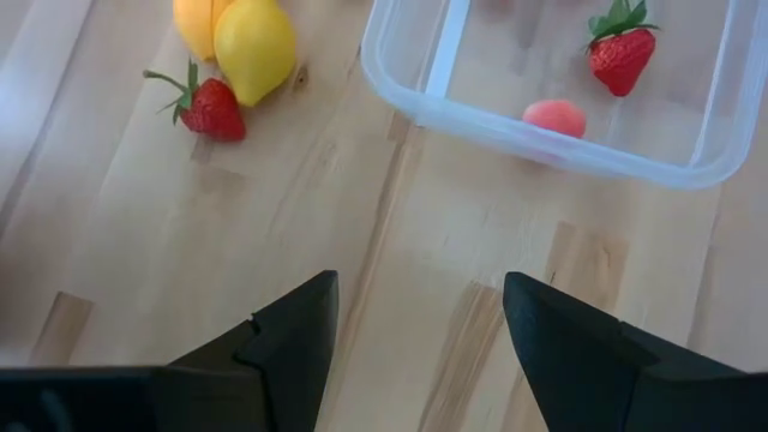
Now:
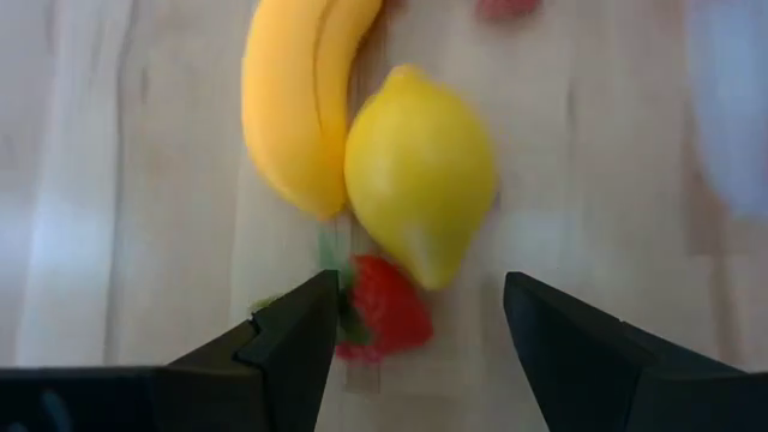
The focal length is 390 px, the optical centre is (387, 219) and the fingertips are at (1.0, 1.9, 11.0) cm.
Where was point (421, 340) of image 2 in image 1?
[239, 138]
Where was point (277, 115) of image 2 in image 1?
out of view
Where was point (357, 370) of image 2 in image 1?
[200, 146]
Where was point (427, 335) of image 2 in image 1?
[242, 136]
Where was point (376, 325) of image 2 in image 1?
[205, 114]
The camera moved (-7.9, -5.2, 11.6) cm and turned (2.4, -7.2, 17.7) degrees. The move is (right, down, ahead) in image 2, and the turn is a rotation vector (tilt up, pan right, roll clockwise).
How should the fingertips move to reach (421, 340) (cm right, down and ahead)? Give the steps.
Match in image 1: (239, 138)
Lens distortion: small
Corrected for the turn = (239, 138) rotated by (-2.4, 7.2, -17.7) degrees = (279, 197)
Disparity in y = 197 - 340 = -143 px
Pixels from centre = 197 - 219 = -22 px
Depth = (focal length * move down - pixels from centre * move ahead) / disparity = (390 * (-5.2) - (-22) * 11.6) / (-143) = (-2028 - (-255.2)) / (-143) = -1772.8 / (-143) = 12.4 cm
Right of the camera = (x - centre x) * depth / focal length = (421 - 387) * 12.4 / 390 = 1.1 cm
Down from the camera = (y - centre y) * depth / focal length = (340 - 219) * 12.4 / 390 = 3.8 cm
Offset = (right, down, depth) - fingertips = (1.1, 3.8, 12.4) - (1.0, 1.9, 11.0) = (0.1, 1.9, 1.4) cm
Would the fingertips close on that exact spot? no
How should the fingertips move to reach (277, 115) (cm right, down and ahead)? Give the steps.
Match in image 1: out of view, so can't triangulate
Depth ≈ 11.6 cm
Right of the camera = (x - centre x) * depth / focal length = (277 - 387) * 11.6 / 390 = -3.3 cm
Down from the camera = (y - centre y) * depth / focal length = (115 - 219) * 11.6 / 390 = -3.1 cm
Offset = (right, down, depth) - fingertips = (-3.3, -3.1, 11.6) - (1.0, 1.9, 11.0) = (-4.3, -5.0, 0.6) cm
Would the fingertips close on that exact spot? no
